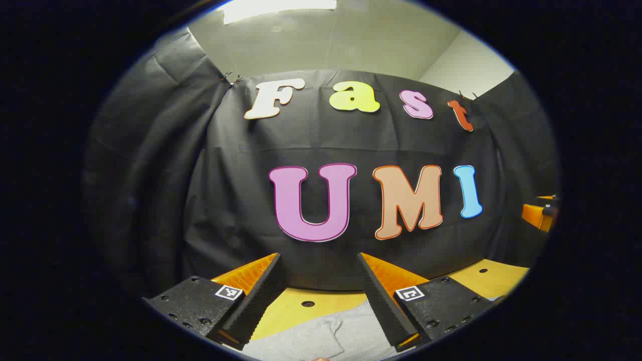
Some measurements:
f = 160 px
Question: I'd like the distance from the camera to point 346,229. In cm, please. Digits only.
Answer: 58.6

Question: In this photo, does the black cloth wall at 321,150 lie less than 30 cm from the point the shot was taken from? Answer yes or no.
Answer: No.

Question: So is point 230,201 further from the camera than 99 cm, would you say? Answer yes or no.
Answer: No.

